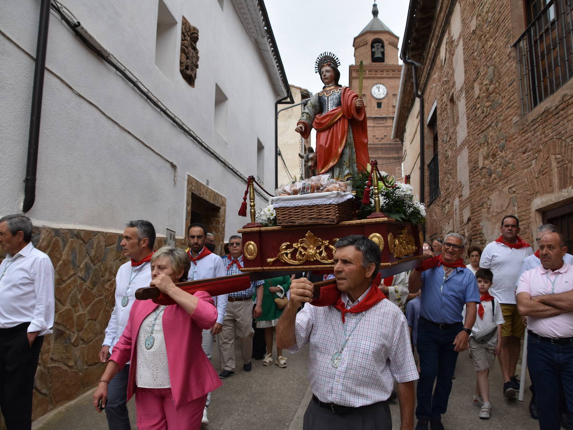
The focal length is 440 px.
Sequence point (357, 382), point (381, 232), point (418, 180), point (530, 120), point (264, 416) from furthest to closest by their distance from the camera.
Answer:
point (418, 180) → point (530, 120) → point (264, 416) → point (381, 232) → point (357, 382)

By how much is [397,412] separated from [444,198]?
27.3 feet

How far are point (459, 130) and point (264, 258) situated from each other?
8.12 metres

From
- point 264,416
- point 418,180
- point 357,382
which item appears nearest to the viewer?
point 357,382

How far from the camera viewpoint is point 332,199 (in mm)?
3183

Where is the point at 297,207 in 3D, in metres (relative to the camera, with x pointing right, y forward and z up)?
(0.08, 3.32, 0.06)

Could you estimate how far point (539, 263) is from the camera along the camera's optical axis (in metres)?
4.62

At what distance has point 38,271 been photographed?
11.2ft

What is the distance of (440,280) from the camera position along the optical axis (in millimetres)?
4234

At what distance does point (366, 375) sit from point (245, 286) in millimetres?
826

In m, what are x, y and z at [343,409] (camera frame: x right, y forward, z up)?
(0.30, 2.27, -1.01)

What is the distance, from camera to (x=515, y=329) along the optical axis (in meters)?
5.39

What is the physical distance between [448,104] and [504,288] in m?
6.87

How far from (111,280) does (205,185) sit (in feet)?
13.8

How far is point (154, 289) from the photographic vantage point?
210 cm

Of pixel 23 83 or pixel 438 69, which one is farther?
pixel 438 69

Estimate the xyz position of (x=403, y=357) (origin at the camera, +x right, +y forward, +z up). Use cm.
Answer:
(63, 235, -76)

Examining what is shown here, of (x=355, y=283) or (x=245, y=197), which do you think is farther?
(x=245, y=197)

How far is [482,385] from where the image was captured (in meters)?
4.79

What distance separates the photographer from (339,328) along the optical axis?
7.80ft

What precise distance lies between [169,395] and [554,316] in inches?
119

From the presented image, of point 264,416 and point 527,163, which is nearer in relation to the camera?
point 264,416

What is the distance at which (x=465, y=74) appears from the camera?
9.52 meters
